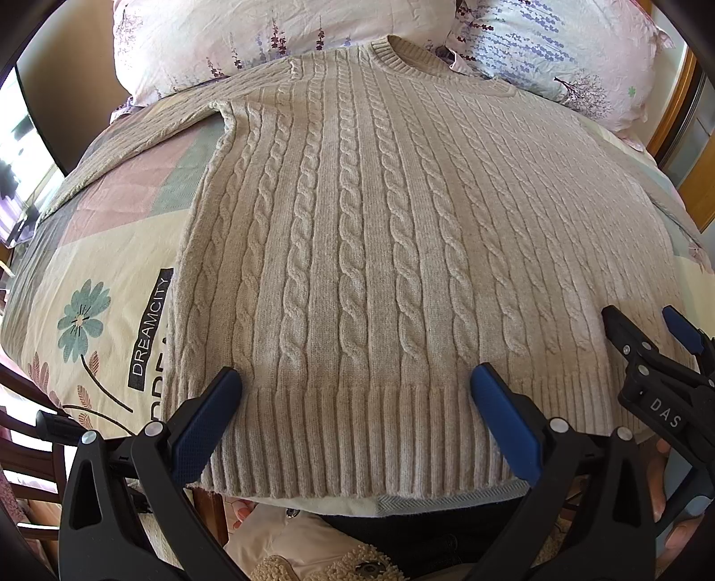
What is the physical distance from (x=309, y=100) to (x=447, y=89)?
0.17 meters

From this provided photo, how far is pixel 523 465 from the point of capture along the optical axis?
5.6cm

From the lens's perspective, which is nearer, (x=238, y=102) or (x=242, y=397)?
(x=242, y=397)

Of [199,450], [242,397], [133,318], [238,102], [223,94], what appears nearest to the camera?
[199,450]

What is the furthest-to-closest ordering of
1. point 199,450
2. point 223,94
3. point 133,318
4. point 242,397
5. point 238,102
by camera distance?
point 223,94, point 238,102, point 133,318, point 242,397, point 199,450

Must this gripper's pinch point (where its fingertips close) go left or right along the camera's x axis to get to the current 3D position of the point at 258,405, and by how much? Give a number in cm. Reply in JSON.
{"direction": "left", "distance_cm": 3.6}

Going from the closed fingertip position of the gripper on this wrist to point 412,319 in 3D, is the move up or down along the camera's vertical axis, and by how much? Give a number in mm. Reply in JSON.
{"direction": "up", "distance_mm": 24}

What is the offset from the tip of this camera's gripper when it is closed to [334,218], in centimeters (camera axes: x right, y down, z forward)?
(-1.0, -7.2, 0.0)

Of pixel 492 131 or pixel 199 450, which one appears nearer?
pixel 199 450

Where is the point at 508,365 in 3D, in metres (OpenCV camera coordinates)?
(0.066, 0.031, 0.102)

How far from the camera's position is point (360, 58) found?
25.7cm

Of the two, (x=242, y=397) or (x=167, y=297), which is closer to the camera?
(x=242, y=397)

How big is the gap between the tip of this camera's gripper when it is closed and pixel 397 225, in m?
0.07

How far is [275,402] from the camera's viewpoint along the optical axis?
9.4cm

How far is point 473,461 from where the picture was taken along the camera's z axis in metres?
0.08

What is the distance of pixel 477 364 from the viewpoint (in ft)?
0.34

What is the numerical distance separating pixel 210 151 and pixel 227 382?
0.19 meters

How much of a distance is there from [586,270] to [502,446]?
0.432 feet

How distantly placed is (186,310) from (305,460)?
0.248 ft

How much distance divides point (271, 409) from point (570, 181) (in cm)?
27.7

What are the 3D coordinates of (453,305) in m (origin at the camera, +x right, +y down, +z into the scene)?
(0.043, 0.005, 0.113)

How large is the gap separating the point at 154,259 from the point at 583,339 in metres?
0.25

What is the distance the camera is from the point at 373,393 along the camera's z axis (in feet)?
0.32

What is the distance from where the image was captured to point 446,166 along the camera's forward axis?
161mm

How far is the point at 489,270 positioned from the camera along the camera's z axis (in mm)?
123

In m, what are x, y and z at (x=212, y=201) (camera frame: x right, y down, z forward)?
(-0.076, -0.050, 0.128)

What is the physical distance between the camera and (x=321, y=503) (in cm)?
8.3
